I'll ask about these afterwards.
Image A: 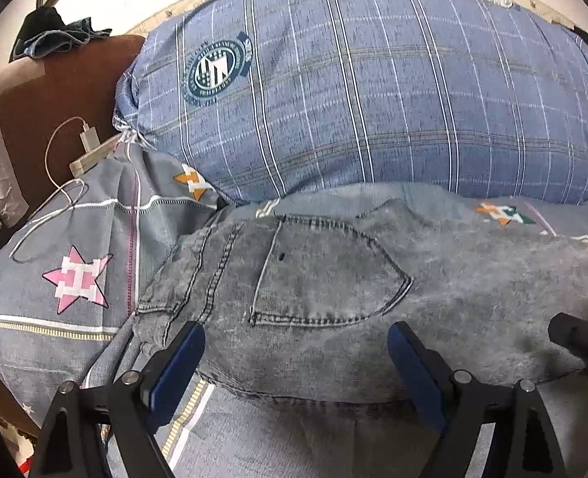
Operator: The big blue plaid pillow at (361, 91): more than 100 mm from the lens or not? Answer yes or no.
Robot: yes
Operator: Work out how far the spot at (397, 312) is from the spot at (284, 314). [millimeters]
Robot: 83 mm
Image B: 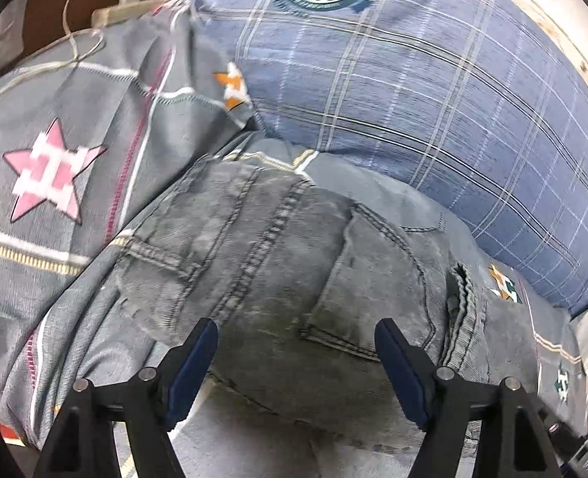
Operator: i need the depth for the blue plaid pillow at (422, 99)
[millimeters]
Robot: 285 mm
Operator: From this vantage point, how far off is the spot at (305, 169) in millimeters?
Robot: 320 mm
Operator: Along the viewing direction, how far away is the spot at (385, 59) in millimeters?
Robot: 271 mm
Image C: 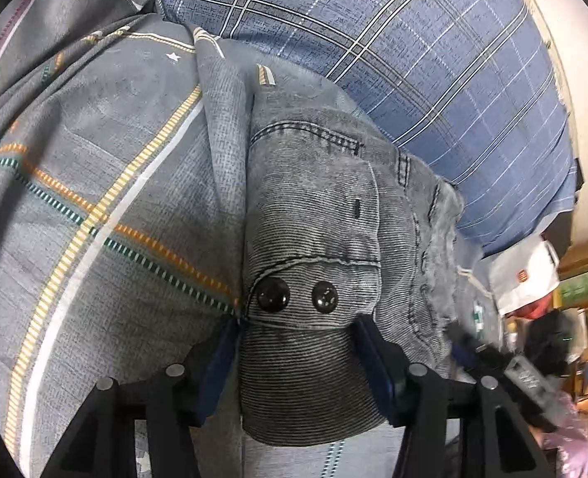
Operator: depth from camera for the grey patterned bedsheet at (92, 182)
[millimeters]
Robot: 107 mm
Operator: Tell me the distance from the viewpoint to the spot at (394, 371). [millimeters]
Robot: 73 mm
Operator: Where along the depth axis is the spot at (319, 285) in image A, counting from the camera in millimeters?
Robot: 198 mm
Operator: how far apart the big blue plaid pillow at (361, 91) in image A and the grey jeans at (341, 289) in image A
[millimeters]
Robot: 323 mm
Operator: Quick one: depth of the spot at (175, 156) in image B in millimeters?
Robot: 233 mm
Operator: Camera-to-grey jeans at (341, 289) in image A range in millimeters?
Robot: 196 mm
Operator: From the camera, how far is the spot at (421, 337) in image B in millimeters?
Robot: 174 mm
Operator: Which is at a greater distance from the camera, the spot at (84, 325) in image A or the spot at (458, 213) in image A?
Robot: the spot at (458, 213) in image A
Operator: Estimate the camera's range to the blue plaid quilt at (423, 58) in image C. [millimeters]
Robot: 251 mm
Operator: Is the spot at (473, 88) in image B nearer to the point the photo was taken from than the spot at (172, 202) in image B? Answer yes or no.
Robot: no
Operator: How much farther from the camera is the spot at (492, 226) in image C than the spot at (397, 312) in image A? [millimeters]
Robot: 331 mm
